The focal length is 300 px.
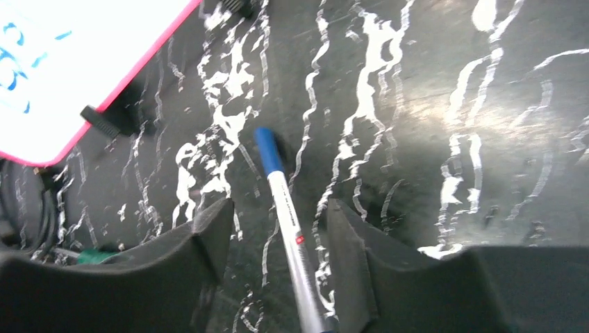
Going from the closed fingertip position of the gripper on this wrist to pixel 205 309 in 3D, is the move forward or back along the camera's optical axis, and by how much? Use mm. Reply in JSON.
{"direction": "back", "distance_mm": 54}

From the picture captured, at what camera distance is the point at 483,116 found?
0.16 meters

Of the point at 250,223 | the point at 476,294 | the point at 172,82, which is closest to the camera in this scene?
the point at 476,294

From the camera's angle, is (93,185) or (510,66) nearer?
(510,66)

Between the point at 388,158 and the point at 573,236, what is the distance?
0.10 metres

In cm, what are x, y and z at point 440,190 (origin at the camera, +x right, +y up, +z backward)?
(8.4, -1.2, -17.4)

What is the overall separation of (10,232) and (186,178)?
0.30 meters

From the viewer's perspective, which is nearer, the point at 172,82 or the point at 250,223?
the point at 250,223

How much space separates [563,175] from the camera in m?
0.15

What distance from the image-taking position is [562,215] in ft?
0.50

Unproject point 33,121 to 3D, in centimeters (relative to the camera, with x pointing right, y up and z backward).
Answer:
(-22.1, 4.1, -25.1)

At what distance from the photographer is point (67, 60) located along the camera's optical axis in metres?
0.22

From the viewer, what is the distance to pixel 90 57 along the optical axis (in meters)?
0.22

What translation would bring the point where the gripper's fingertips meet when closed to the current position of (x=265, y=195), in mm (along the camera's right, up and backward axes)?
(-14, -1, -72)

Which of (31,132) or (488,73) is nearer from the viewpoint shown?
(488,73)

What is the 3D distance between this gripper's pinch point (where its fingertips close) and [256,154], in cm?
8.0

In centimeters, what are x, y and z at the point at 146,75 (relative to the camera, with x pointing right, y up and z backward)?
(-13.0, 8.3, -26.2)

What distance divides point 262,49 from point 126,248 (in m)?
0.23

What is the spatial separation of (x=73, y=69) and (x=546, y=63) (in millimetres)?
305

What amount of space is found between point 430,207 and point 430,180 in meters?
0.02

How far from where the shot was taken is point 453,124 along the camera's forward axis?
0.17 metres

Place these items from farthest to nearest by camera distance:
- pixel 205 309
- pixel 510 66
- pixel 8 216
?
pixel 8 216 → pixel 510 66 → pixel 205 309

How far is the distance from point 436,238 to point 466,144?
0.06m

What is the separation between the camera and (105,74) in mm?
232

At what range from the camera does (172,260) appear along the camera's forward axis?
0.07 m

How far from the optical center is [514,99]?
156 millimetres

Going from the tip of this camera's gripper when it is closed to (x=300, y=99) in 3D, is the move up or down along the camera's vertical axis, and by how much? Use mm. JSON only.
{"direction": "up", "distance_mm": 65}
